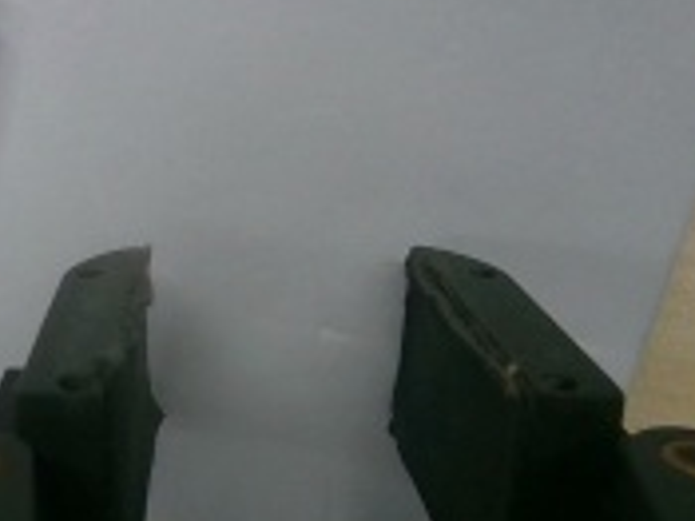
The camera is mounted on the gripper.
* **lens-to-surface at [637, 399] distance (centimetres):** 13.3
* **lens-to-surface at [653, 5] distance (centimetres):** 11.8
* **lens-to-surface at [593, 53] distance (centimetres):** 11.7
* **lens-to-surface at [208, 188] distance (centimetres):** 11.2
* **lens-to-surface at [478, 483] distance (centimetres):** 7.9
